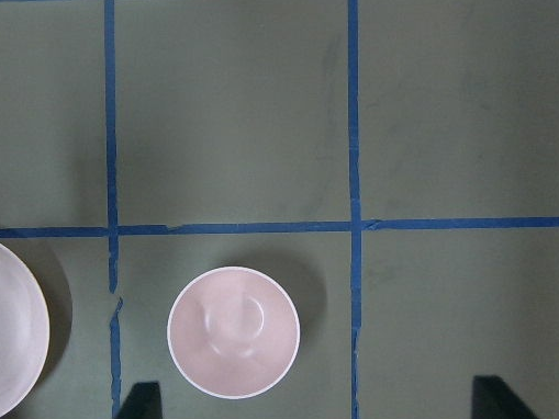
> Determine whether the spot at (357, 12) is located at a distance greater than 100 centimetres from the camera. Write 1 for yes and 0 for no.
0
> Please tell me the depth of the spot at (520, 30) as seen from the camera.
roughly 49.6 centimetres
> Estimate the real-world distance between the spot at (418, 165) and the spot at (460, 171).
roughly 4.1 centimetres
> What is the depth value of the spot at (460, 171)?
roughly 50.3 centimetres
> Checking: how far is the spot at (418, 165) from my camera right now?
roughly 50.3 centimetres
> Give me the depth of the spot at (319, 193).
roughly 50.7 centimetres
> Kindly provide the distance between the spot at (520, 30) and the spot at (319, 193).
roughly 25.2 centimetres
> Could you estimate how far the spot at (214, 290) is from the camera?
roughly 49.5 centimetres
